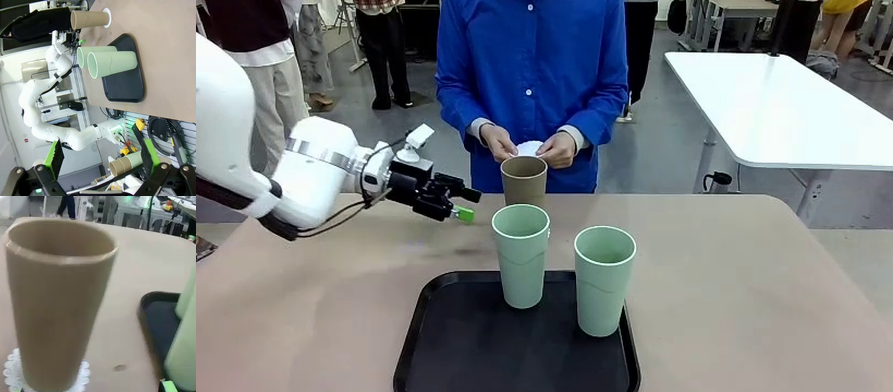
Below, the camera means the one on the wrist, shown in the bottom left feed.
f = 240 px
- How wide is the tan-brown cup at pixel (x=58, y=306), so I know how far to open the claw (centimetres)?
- It's about 7.0 centimetres across.
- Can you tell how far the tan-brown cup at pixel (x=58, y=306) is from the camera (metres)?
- Looks like 0.166 metres.
